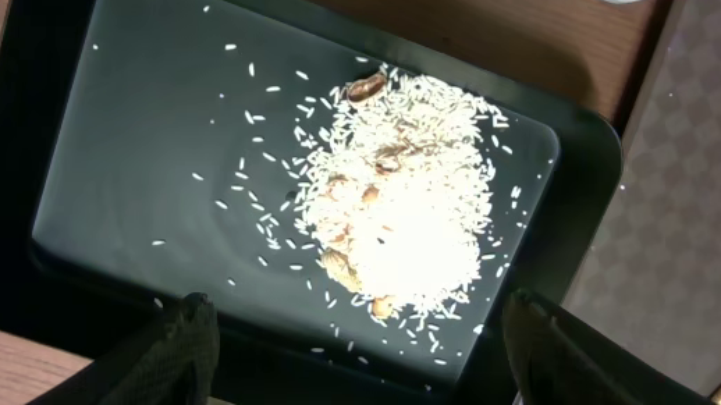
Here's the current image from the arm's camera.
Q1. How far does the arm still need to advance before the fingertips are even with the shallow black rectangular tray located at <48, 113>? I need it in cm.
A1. 13.5 centimeters.

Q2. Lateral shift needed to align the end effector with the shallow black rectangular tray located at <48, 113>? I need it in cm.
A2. Left by 15.1 centimeters.

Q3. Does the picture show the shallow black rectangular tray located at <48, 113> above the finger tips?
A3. Yes.

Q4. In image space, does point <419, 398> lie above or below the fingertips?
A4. Below.

